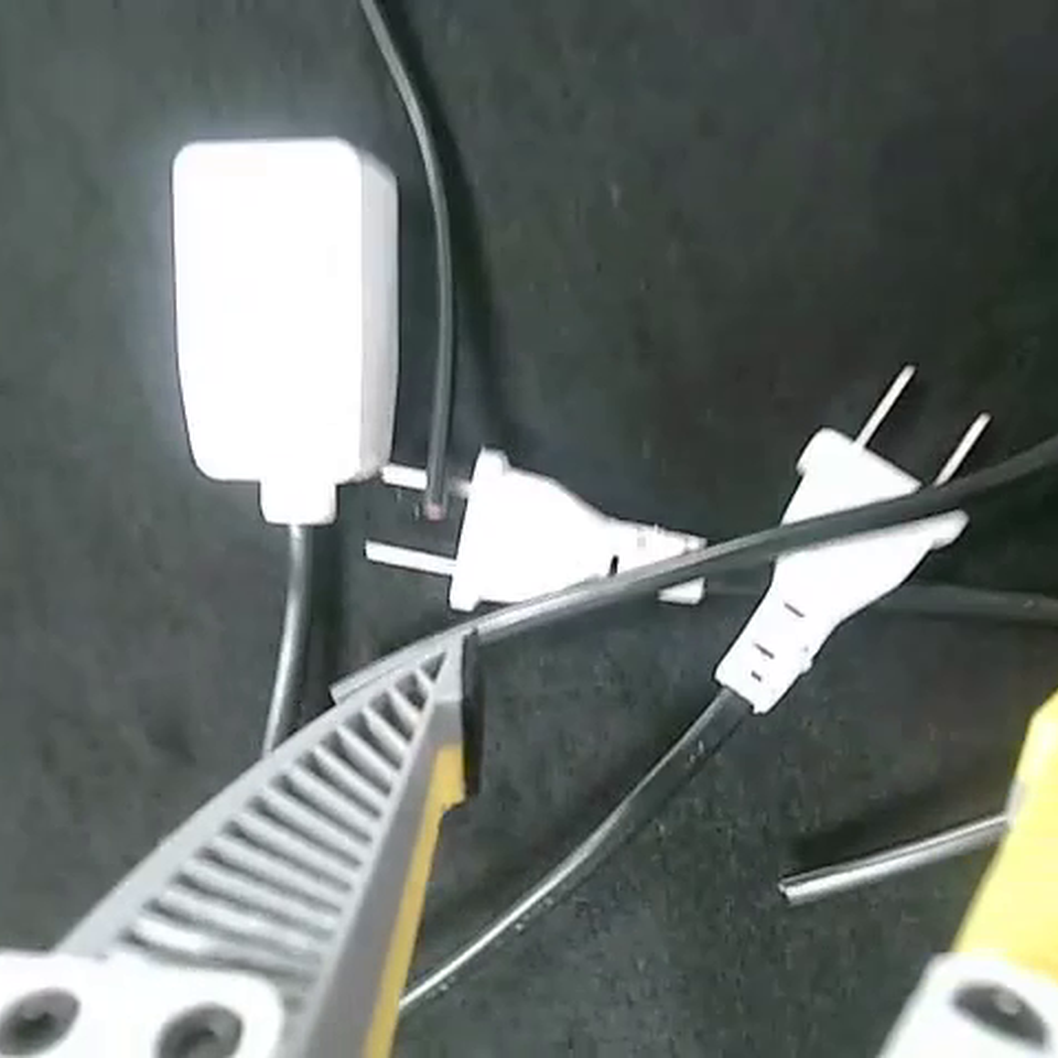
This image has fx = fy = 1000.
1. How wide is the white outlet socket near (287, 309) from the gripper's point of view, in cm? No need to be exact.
3cm.
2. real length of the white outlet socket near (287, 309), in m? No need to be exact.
0.06m.
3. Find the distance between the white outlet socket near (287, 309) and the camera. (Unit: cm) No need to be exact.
15cm.
